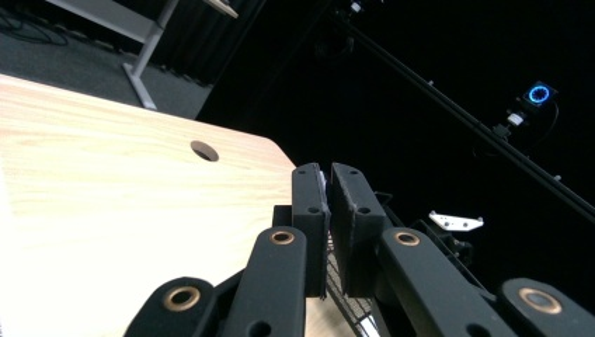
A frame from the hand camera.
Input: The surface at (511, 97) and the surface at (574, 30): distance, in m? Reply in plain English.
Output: The surface at (511, 97) and the surface at (574, 30) are 0.265 meters apart.
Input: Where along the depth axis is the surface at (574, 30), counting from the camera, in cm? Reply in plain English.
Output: Looking through the camera, the surface at (574, 30) is about 101.4 centimeters away.
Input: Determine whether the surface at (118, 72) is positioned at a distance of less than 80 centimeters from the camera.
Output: No.
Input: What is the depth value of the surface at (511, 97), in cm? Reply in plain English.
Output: Along the camera's viewing axis, the surface at (511, 97) is 110.3 centimeters out.
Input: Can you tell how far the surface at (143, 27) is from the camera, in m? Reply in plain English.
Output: The distance from the camera to the surface at (143, 27) is 1.804 meters.
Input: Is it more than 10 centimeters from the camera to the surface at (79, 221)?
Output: Yes.
